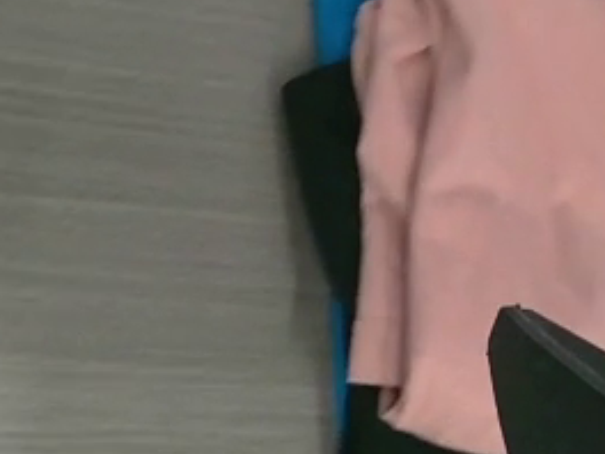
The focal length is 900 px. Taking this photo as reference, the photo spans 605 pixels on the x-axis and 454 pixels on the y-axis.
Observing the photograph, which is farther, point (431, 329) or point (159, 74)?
point (159, 74)

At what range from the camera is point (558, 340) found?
0.407 feet

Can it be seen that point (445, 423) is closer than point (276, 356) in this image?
Yes

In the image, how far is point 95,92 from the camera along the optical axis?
387 millimetres

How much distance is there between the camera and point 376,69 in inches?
14.63

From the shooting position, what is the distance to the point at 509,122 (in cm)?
38.5

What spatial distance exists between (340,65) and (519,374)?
0.892 feet

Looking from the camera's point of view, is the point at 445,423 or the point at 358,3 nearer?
the point at 445,423

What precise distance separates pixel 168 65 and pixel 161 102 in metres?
0.017

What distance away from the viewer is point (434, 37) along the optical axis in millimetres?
376

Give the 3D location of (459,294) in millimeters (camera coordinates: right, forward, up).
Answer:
(62, 364, -27)

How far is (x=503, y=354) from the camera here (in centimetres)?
14.7

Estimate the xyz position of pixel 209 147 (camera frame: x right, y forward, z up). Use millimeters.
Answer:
(-42, 403, 36)

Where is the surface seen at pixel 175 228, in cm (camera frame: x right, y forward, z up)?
(-5.7, 39.6, 0.0)

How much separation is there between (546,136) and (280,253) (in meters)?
0.128

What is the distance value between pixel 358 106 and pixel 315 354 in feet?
0.379

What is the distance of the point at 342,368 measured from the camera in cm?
40.3

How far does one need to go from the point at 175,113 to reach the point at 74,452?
0.153 metres

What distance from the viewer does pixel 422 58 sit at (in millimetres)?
376

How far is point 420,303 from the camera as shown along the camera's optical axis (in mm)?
357

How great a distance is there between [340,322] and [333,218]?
0.165 ft
